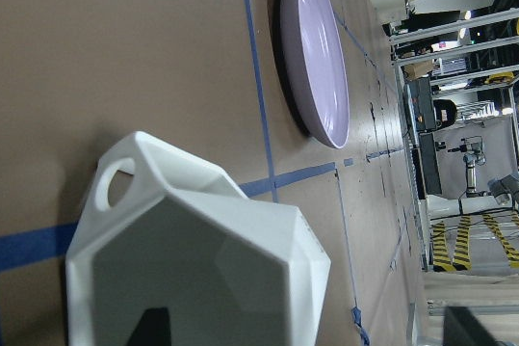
Exercise: find the lateral displacement from the fingertips to the whole plate at column 311, row 39. Give it in millimeters.
right: 30 millimeters

How far must you still advance to be level with the whole plate at column 311, row 39? Give it in millimeters.
366 millimeters

In the wrist-mounted camera's picture, how far above or below the tool's aim does the whole plate at column 311, row 39 appear? Give it in millimeters.
up: 149 millimeters

